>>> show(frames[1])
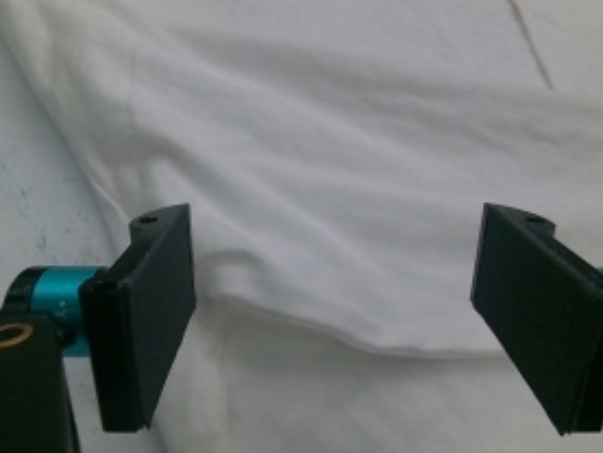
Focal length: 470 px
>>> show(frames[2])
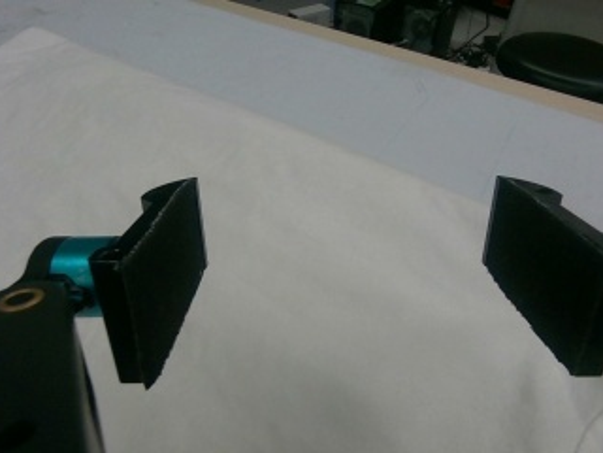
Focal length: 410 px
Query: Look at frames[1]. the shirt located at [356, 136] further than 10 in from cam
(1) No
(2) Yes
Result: 1
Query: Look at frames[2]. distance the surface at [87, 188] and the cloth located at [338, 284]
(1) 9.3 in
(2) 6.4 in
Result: 2
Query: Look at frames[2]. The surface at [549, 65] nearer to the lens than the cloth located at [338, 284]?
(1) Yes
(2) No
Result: 2
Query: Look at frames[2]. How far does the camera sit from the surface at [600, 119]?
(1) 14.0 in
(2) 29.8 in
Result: 1
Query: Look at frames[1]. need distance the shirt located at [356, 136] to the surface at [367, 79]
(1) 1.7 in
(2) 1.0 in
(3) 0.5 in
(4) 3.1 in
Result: 1
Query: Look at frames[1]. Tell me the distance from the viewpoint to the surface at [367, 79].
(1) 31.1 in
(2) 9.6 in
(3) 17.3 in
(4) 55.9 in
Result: 2
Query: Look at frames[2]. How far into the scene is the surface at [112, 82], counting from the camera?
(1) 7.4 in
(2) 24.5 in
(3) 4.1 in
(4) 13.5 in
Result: 4
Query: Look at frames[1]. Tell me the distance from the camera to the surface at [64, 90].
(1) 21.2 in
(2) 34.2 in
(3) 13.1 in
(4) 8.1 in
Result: 4
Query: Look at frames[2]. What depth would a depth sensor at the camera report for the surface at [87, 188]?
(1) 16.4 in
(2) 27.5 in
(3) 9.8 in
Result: 3
